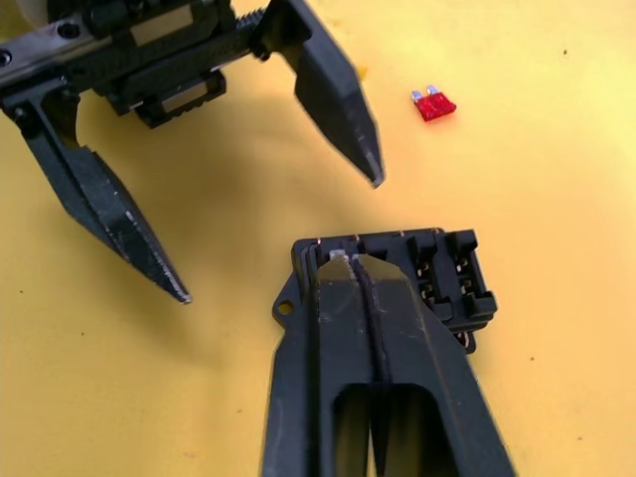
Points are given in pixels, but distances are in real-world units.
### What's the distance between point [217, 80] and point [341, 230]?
Close to 3.2 inches.

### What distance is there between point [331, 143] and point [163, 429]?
It comes to 4.7 inches.

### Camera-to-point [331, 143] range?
It's 6.3 inches away.

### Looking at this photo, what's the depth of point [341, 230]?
The depth is 6.5 inches.

